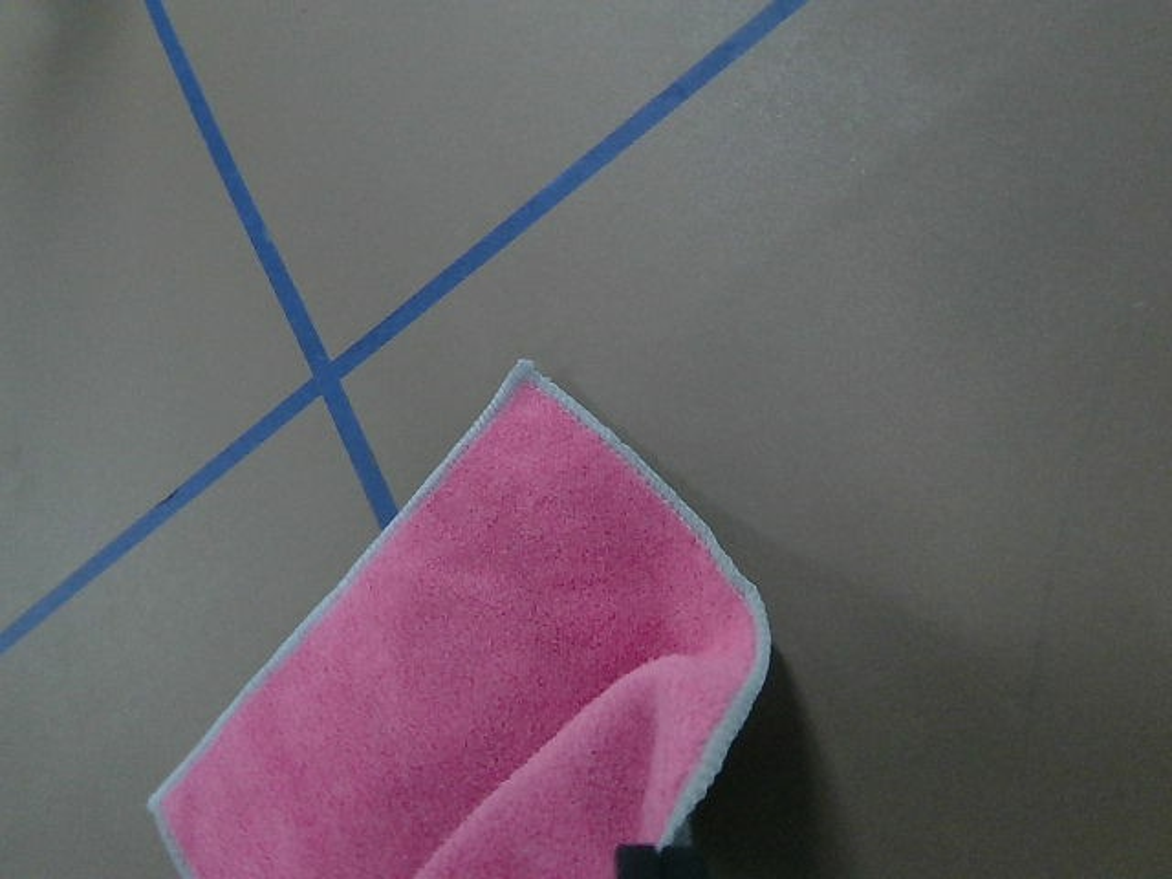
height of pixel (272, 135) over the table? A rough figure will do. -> 0cm
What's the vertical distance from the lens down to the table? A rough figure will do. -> 27cm
